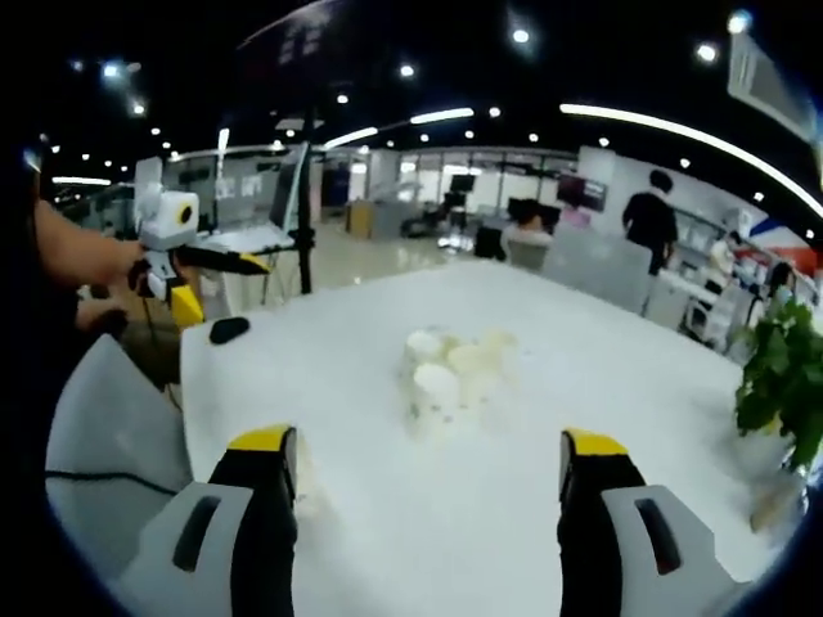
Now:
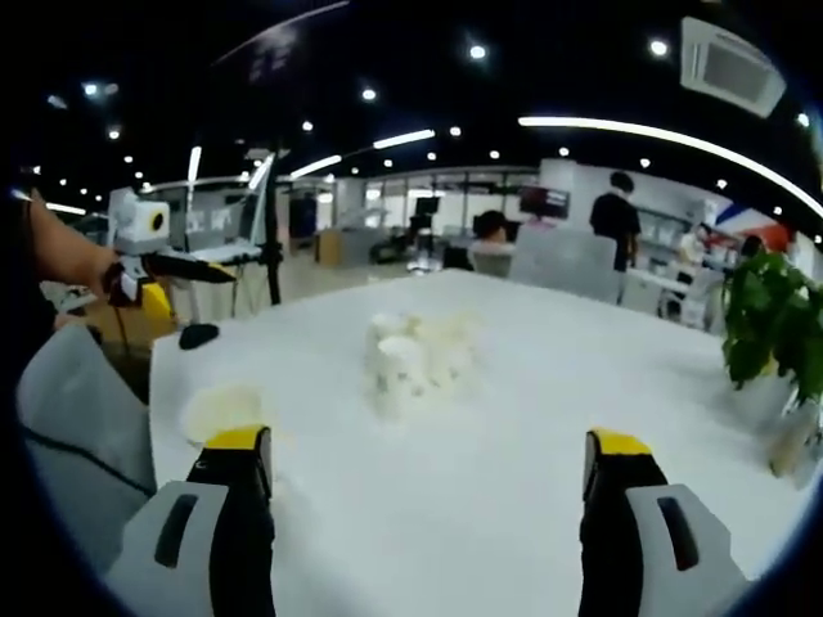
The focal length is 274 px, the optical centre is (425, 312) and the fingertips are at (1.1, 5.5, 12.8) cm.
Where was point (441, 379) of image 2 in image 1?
[472, 401]
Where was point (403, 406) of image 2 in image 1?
[432, 423]
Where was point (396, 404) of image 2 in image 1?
[426, 420]
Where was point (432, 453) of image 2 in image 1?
[457, 472]
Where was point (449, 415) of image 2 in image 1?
[476, 435]
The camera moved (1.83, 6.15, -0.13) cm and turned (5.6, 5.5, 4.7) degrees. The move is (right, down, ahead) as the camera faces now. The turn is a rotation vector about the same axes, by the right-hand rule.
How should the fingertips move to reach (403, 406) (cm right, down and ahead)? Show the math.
In image 1: (432, 423)
Lens distortion: too large to triangulate
Estimated depth ≈ 29.3 cm
Right of the camera ≈ -2.5 cm
Down from the camera ≈ 10.6 cm
Offset = (right, down, depth) − fingertips = (-2.5, 10.6, 29.3) − (1.1, 5.5, 12.8) = (-3.6, 5.1, 16.5) cm
Is that point where the fingertips would close? no
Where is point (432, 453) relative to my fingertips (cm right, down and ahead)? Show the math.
In image 1: (457, 472)
Lens distortion: too large to triangulate
Estimated depth ≈ 24.6 cm
Right of the camera ≈ 0.7 cm
Down from the camera ≈ 14.0 cm
Offset = (right, down, depth) − fingertips = (0.7, 14.0, 24.6) − (1.1, 5.5, 12.8) = (-0.4, 8.5, 11.8) cm
Is that point where the fingertips would close? no
